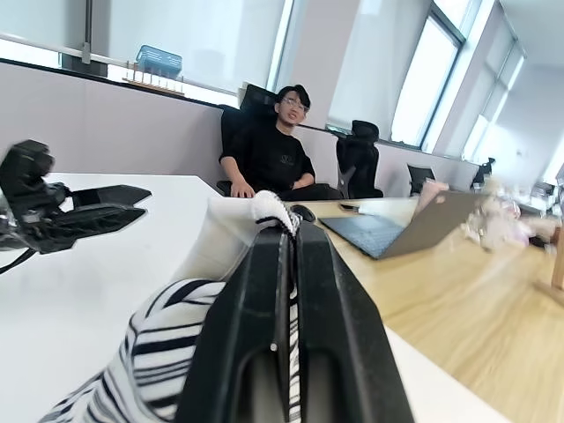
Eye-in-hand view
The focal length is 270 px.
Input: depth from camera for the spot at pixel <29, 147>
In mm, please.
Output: about 273 mm
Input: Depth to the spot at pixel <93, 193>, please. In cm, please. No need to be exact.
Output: about 34 cm
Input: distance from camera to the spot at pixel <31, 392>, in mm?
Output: about 259 mm
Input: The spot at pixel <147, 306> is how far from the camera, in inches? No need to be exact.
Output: about 5 in
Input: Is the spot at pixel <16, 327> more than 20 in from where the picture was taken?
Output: no
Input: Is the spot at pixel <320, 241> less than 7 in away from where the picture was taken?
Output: yes
